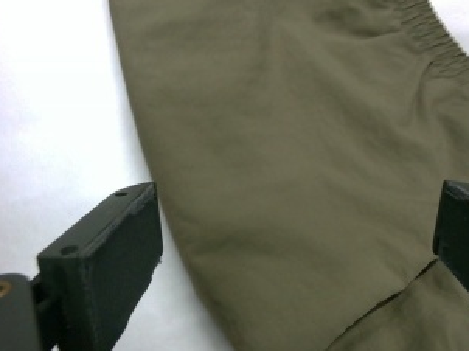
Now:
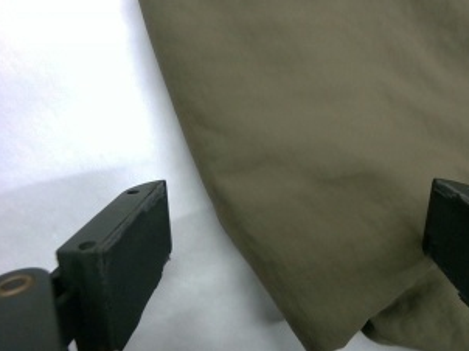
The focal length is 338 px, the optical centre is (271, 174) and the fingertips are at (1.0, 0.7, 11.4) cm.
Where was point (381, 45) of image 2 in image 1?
[319, 146]
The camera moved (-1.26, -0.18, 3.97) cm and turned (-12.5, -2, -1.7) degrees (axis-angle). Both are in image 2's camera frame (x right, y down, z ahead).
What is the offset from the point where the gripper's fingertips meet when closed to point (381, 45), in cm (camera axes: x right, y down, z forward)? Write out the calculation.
Same point in image 1: (319, 146)
Lens distortion: small
Corrected for the turn = (319, 146) rotated by (12.5, 2, 1.7) degrees = (335, 70)
Disparity in x = 335 - 381 = -46 px
Pixels from centre = 335 - 271 = 64 px
Depth = (focal length * move right - pixels from centre * move ahead) / disparity = (338 * (-1.26) - 64 * 3.97) / (-46) = (-425.88 - 254.08) / (-46) = -679.96 / (-46) = 14.8 cm
Right of the camera = (x - centre x) * depth / focal length = (381 - 271) * 14.8 / 338 = 4.8 cm
Down from the camera = (y - centre y) * depth / focal length = (45 - 174) * 14.8 / 338 = -5.6 cm
Offset = (right, down, depth) - fingertips = (4.8, -5.6, 14.8) - (1.0, 0.7, 11.4) = (3.8, -6.3, 3.4) cm
Between the fingers? no
